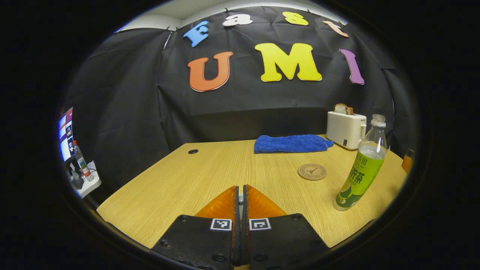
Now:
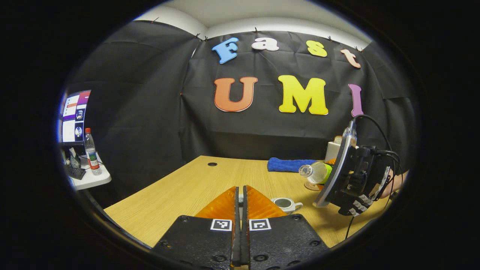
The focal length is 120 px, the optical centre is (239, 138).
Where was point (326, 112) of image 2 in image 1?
[319, 78]
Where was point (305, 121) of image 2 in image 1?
[295, 89]
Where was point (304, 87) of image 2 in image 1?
[288, 53]
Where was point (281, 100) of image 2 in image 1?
[262, 69]
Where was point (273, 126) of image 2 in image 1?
[258, 99]
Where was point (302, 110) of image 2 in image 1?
[289, 77]
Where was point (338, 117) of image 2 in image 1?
[334, 82]
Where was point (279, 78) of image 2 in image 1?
[257, 47]
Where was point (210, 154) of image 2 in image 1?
[196, 140]
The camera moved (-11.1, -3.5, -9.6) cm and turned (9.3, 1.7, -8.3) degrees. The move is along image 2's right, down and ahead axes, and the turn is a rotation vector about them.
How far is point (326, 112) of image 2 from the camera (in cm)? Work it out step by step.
In image 1: (319, 78)
Lens distortion: too large to triangulate
Estimated depth ≈ 64.8 cm
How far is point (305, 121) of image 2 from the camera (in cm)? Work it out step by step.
In image 1: (295, 89)
Lens distortion: too large to triangulate
Estimated depth ≈ 69.1 cm
